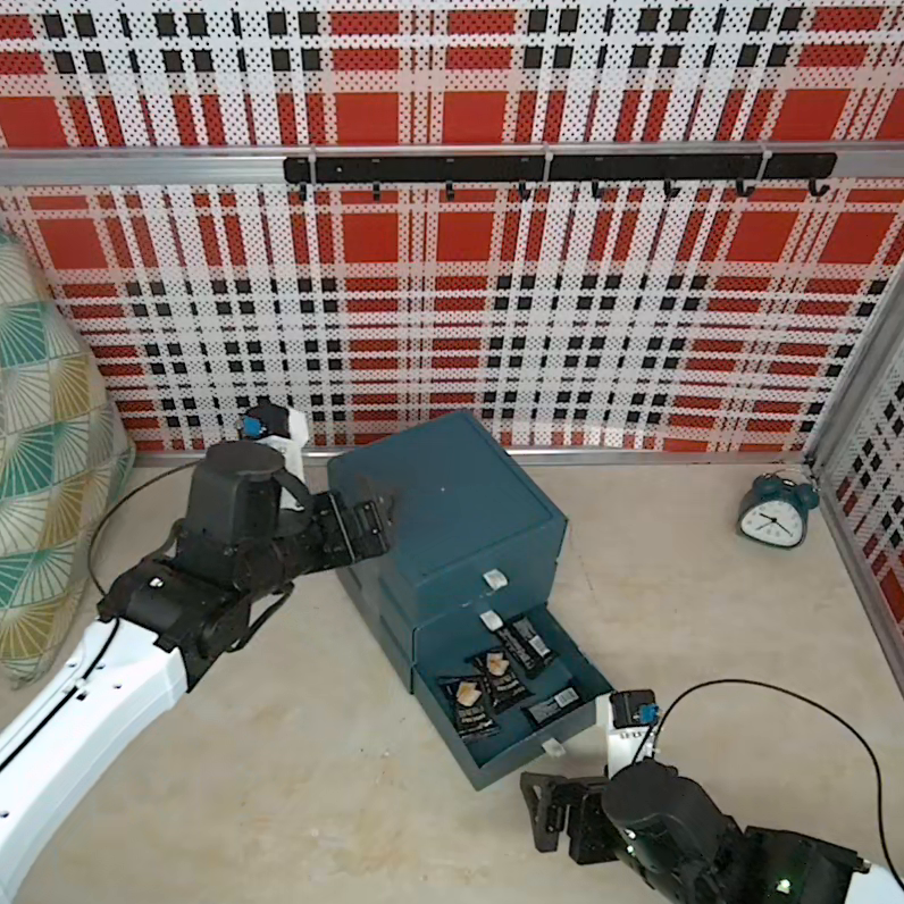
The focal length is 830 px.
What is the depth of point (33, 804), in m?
0.45
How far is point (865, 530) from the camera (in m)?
1.19
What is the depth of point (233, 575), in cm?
58.3
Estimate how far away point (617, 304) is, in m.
1.11
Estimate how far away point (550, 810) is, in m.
0.71
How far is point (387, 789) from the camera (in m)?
0.92
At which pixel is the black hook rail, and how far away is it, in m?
(671, 169), 0.903 m
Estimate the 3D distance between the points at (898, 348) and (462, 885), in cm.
87.7
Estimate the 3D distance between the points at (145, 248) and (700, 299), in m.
0.71
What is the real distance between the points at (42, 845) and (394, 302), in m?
0.82
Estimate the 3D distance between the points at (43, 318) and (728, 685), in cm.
83.0
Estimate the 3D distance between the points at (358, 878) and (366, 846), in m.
0.03
